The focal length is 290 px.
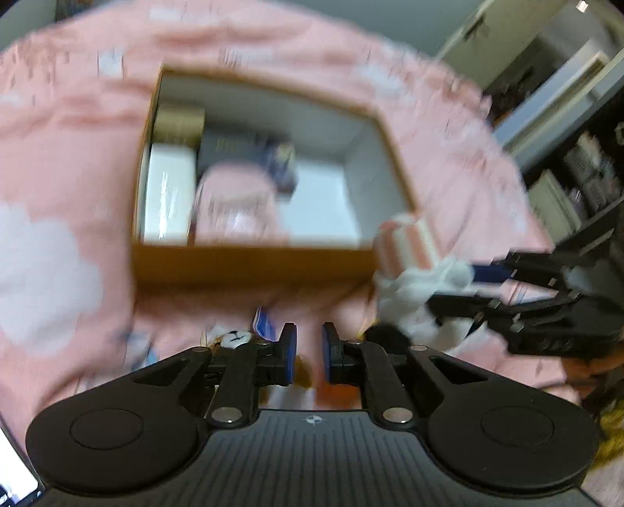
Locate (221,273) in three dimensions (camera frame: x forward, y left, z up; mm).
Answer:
(226, 75, -10)

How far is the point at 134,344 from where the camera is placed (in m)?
0.199

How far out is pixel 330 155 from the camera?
44.2 centimetres

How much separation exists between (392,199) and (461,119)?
833mm

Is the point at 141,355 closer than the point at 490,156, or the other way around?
the point at 141,355

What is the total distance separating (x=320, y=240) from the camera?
37.3cm

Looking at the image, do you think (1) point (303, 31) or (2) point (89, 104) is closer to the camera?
(2) point (89, 104)

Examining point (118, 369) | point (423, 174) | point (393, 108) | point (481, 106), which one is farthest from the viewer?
point (481, 106)

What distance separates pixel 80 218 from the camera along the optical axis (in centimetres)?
16.6

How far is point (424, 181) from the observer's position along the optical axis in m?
0.396

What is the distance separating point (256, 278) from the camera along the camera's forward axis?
260 mm

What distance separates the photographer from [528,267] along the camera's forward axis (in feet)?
0.602

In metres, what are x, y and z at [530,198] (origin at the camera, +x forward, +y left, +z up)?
(1.759, -1.675, 0.482)

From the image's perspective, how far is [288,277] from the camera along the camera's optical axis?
277 millimetres

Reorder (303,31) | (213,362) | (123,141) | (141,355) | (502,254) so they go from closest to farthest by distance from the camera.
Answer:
(213,362) → (141,355) → (123,141) → (502,254) → (303,31)

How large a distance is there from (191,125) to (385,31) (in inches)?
77.03

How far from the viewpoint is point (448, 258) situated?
19.3 cm

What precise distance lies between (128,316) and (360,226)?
0.321m

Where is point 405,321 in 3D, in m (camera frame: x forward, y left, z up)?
(0.188, -0.062, -0.041)

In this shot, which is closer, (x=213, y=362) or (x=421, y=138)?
(x=213, y=362)

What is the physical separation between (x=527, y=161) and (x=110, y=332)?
245.3cm

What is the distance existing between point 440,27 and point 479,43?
32.1cm

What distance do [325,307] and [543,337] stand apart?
242 mm
